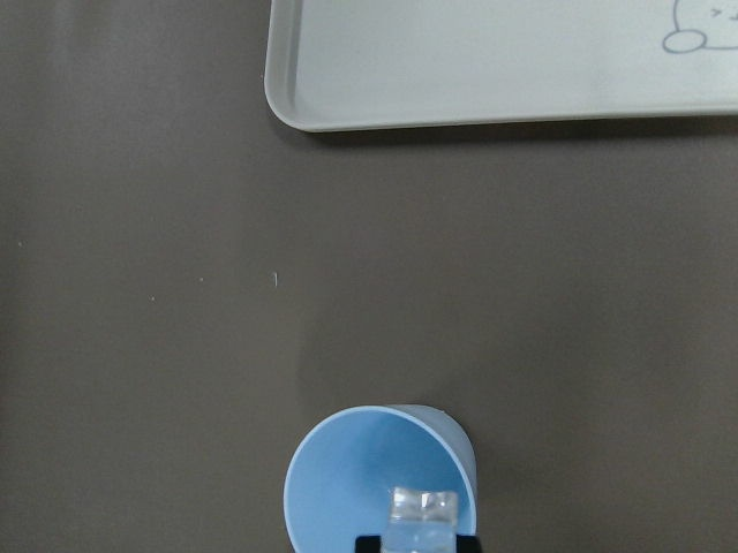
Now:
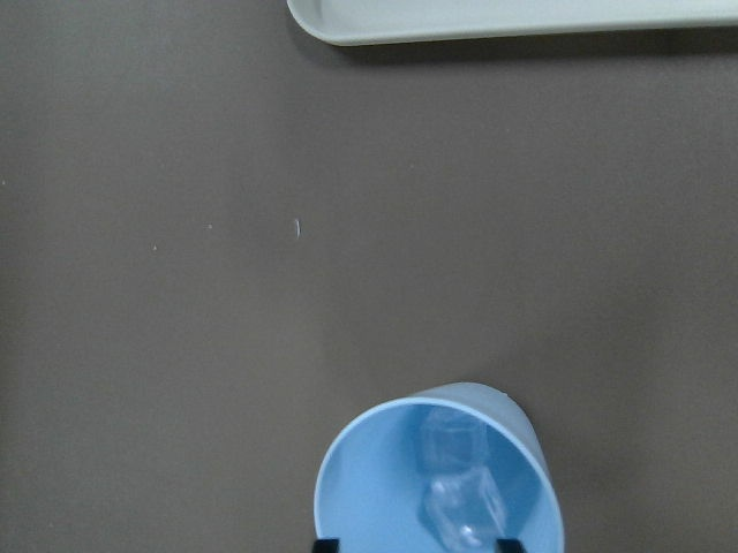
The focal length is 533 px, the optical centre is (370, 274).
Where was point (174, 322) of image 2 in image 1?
[167, 362]
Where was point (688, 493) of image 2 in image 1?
[596, 491]
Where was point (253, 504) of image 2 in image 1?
[235, 522]
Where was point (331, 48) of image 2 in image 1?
[303, 134]
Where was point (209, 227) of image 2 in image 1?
[199, 280]
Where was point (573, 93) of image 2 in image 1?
[493, 171]
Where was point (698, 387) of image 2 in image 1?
[598, 402]
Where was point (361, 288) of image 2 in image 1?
[328, 329]
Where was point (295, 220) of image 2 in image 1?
[273, 273]
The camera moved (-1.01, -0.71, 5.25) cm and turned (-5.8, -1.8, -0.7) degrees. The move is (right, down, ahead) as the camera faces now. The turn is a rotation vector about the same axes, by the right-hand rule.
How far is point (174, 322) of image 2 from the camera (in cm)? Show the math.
Match in image 1: (167, 362)
Lens distortion: small
Without the rotation = (167, 362) rotated by (5.8, 1.8, 0.7) degrees = (187, 304)
Disparity in y = 304 − 322 = -18 px
Pixels from centre = 304 − 274 = 30 px
Depth = (focal length × move down − pixels from centre × move ahead) / disparity = (533 × (-0.71) − 30 × 5.25) / (-18) = (-378.43 − 157.5) / (-18) = -535.93 / (-18) = 29.8 cm
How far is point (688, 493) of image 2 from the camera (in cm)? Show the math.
Match in image 1: (596, 491)
Lens distortion: small
Without the rotation = (596, 491) rotated by (5.8, 1.8, 0.7) degrees = (605, 436)
Disparity in x = 605 − 688 = -83 px
Pixels from centre = 605 − 370 = 235 px
Depth = (focal length × move right − pixels from centre × move ahead) / disparity = (533 × (-1.01) − 235 × 5.25) / (-83) = (-538.33 − 1233.75) / (-83) = -1772.08 / (-83) = 21.4 cm
